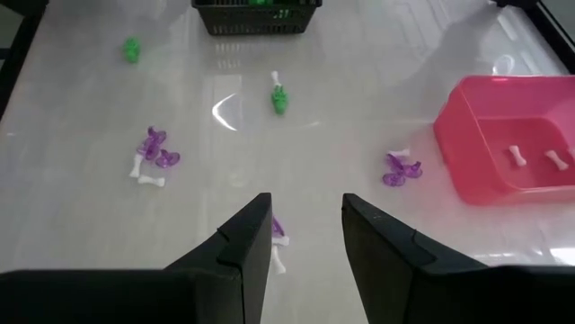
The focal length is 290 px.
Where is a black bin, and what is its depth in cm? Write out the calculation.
Pixel: (256, 13)
Edge pixels: (201, 18), (311, 18)
Apparent size = 311 − 201 = 110 px
True size ≈ 13.7 cm
Distance = focal length × true size ÷ apparent size = 290 × 13.7 ÷ 110 = 36.1 cm
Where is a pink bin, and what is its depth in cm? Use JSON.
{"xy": [508, 148], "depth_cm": 34.2}
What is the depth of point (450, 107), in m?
0.308
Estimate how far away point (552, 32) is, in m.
0.440
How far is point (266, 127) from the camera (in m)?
0.328
